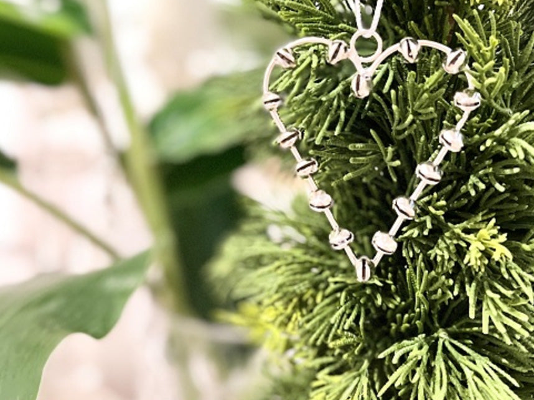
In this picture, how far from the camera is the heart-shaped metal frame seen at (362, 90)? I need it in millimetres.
The depth is 472 mm.
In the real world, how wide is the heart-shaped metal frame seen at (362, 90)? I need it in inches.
The heart-shaped metal frame seen at (362, 90): about 3.3 in.
